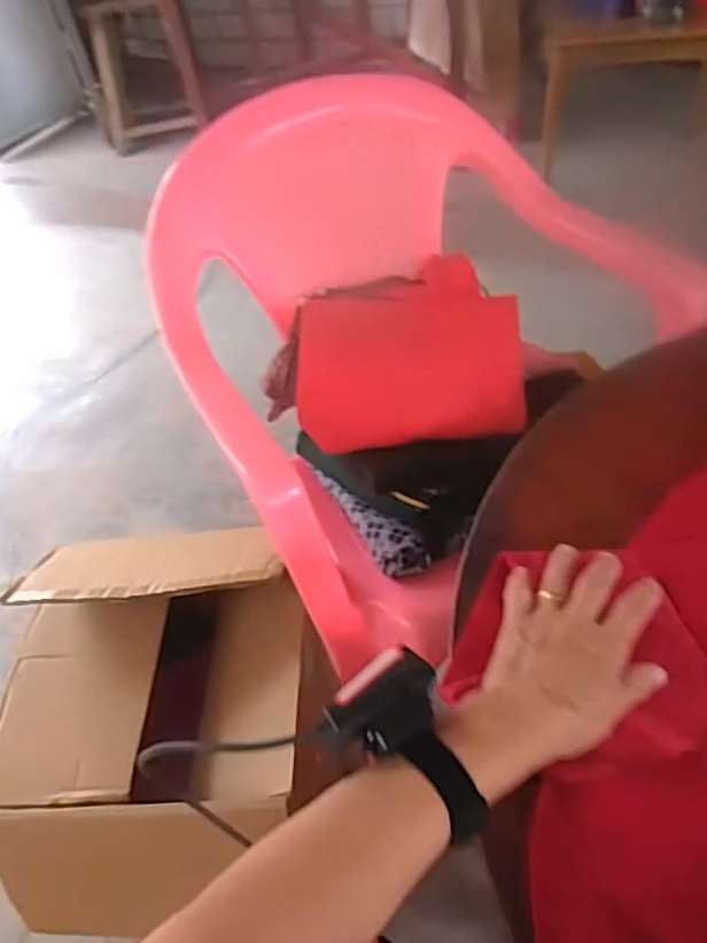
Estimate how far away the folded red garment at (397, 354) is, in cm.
79.1
